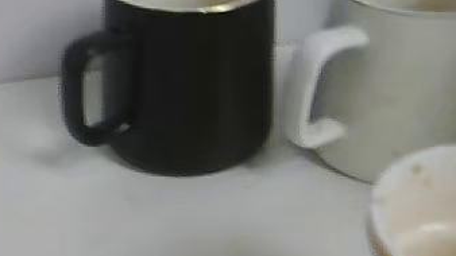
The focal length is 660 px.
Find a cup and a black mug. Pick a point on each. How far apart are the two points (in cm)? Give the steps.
Cup: at (405, 77), depth ≈ 28.9 cm
Black mug: at (185, 43), depth ≈ 29.4 cm
Difference across the image ≈ 9.7 cm
Depth difference = 29.4 − 28.9 = 0.5 cm
Total distance = √(difference across the image² + depth difference²) = √(9.7² + 0.5²) = 9.7 cm
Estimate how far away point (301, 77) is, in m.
0.286
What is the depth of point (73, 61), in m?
0.289
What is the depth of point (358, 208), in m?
0.307
